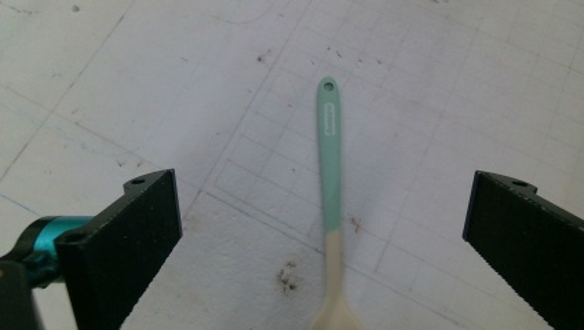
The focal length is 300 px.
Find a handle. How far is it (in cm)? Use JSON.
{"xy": [327, 95], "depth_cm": 21.7}
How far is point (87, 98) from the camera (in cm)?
21.8
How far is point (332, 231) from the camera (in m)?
0.195
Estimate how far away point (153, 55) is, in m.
0.226
